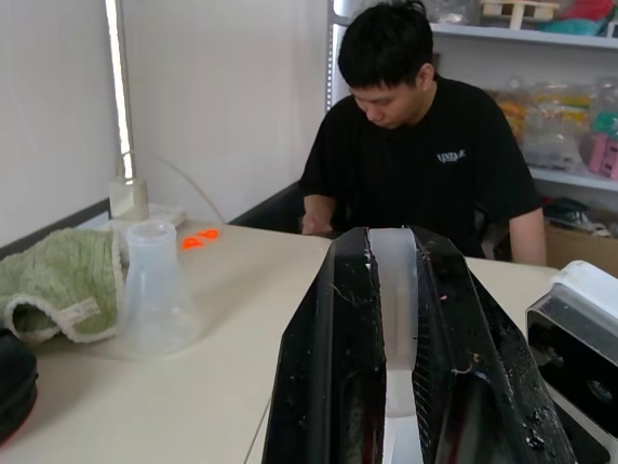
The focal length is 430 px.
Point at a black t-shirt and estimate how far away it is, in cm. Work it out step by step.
Position in the image: (424, 174)
Edges: (317, 138), (532, 182)
Size in the image = √((532 − 317)² + (182 − 138)²) = 219 px
Actual size ≈ 50.8 cm
Distance = focal length × actual size / size in the image = 430 × 50.8 / 219 = 99.7 cm
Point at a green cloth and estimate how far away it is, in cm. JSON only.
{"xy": [61, 286], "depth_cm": 45.0}
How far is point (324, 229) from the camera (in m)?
1.076
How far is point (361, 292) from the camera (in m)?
0.070
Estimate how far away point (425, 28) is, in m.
0.820
